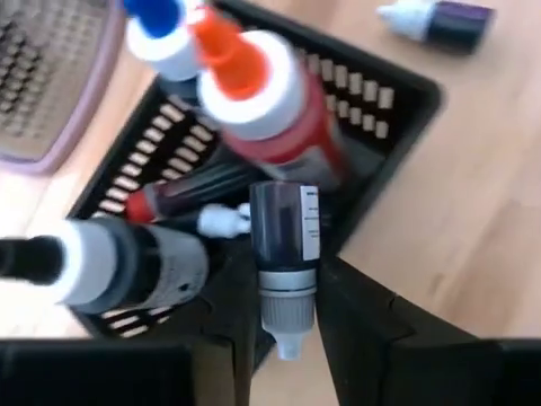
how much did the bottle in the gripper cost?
i can't tell its price from a photo.

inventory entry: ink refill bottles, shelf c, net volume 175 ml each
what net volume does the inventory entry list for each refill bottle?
175 ml each

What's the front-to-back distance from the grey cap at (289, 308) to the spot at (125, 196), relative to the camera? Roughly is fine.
Depth difference is 8 cm.

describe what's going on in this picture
a gripper is holding a small dark bottle with a pale screw cap and nozzle over a slotted black basket. the basket has a few larger bottles with coloured tips in it, all on a light wooden surface. another small dark bottle lies at the top right, and part of a greyish item with a purple rim shows at the top left.

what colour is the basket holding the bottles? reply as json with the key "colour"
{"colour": "black"}

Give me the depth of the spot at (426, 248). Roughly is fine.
The spot at (426, 248) sits about 17 cm away.

